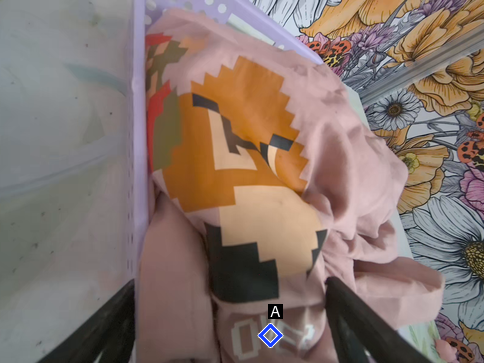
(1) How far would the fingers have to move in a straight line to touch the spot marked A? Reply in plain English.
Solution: Estimated at 2.3 centimeters.
